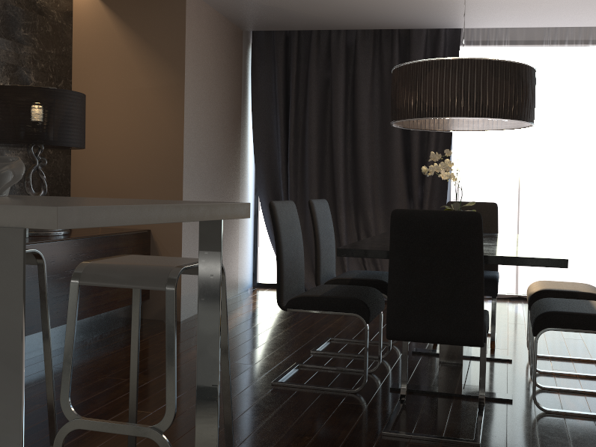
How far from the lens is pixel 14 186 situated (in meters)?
4.75

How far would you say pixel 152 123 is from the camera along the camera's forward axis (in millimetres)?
5082

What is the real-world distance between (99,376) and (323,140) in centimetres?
344

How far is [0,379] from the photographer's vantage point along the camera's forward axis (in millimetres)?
1251

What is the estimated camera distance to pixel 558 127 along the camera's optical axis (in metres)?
6.10

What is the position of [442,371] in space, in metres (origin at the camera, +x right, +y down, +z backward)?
(0.73, 0.76, -3.33)

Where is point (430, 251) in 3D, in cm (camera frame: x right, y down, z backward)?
(54, 11, -267)

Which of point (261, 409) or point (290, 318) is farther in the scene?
point (290, 318)

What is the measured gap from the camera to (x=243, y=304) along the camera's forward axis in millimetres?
5841

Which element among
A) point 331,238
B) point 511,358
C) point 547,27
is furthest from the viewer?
point 547,27

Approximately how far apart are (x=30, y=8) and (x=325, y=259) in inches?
110

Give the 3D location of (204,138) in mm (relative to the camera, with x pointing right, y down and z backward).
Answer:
(-756, -687, -5396)

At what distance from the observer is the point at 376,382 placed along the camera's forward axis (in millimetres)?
3543

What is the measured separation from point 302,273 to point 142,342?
1.32 m

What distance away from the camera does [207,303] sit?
1.80m

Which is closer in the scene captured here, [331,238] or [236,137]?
[331,238]

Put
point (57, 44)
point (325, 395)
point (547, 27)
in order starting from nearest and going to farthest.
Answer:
point (325, 395) < point (57, 44) < point (547, 27)

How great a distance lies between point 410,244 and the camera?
269 cm

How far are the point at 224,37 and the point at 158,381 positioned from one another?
329 centimetres

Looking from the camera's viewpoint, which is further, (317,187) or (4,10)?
(317,187)

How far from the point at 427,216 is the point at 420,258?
18cm

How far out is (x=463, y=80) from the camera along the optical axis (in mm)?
3256

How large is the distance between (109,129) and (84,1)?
102cm
